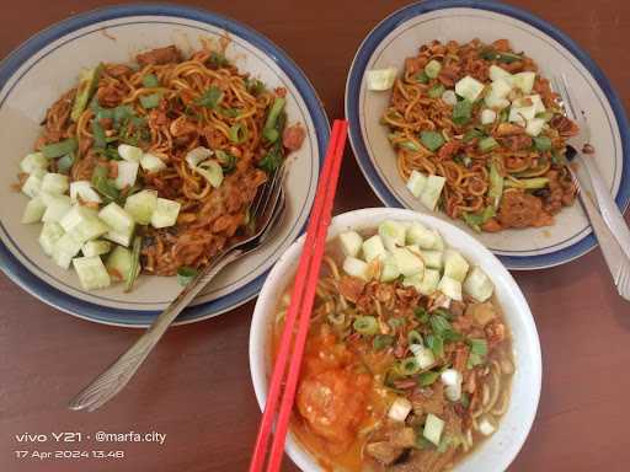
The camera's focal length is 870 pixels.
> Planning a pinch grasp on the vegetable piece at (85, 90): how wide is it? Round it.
1 cm.
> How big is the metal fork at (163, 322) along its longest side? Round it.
18 cm.
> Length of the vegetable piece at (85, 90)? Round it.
4 cm.
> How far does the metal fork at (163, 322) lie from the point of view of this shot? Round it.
51 cm.
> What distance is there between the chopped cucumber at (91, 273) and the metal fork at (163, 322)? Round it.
6 cm.
